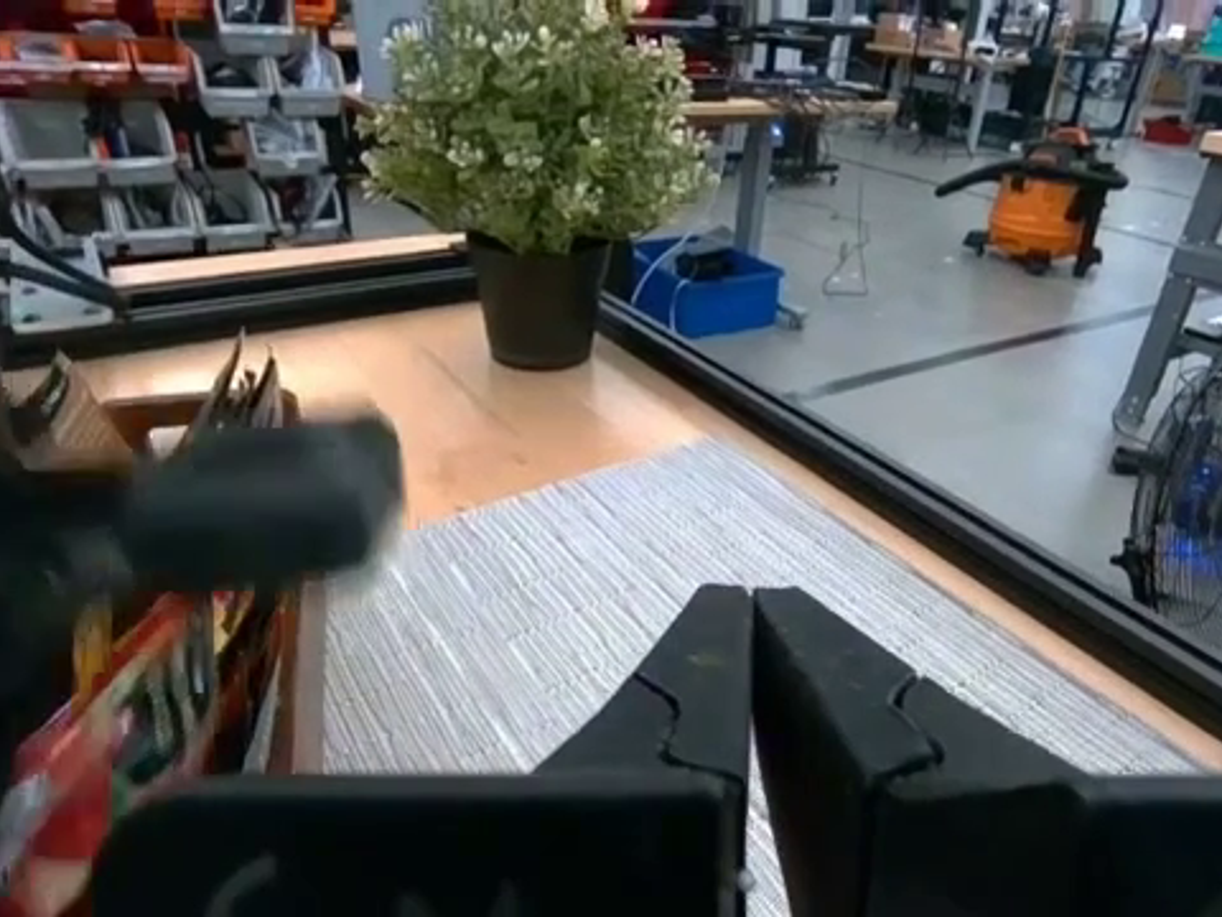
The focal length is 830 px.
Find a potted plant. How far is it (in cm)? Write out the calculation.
Pixel: (535, 143)
Edge pixels: (390, 65), (631, 235)
Apparent size = sqrt((631 - 390)**2 + (235 - 65)**2) = 295 px
Physical size ~ 14.8 cm
Depth = focal length * physical size / apparent size = 830 * 14.8 / 295 = 41.6 cm
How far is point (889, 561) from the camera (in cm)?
36.2
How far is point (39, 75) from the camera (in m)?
1.688
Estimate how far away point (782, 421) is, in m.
0.445
